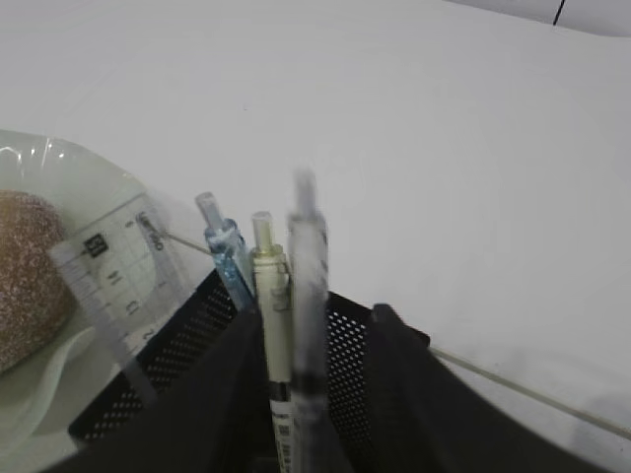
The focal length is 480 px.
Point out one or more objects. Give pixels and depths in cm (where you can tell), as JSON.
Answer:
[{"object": "holder", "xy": [347, 340], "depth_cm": 15.9}, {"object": "clear ruler", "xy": [118, 286]}]

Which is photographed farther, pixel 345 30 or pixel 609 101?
pixel 345 30

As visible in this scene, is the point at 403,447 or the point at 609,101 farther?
the point at 609,101

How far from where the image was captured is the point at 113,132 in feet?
1.31

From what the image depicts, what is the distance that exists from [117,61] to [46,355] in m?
0.34

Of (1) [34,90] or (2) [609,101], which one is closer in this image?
(1) [34,90]

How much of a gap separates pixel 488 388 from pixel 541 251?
0.392 ft

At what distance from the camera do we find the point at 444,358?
0.26 m

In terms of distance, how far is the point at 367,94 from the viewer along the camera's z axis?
477 mm

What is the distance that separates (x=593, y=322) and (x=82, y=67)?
19.07 inches

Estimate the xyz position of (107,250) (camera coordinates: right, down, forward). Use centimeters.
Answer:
(-5.4, 0.9, 12.6)

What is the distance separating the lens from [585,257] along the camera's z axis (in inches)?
12.87

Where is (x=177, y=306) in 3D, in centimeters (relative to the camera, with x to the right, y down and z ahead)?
(-4.3, 2.8, 15.0)

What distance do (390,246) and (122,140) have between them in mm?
233

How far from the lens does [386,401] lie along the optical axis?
0.317ft

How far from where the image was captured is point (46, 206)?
256 mm

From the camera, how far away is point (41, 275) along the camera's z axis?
22.5 centimetres

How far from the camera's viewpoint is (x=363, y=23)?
0.61 m
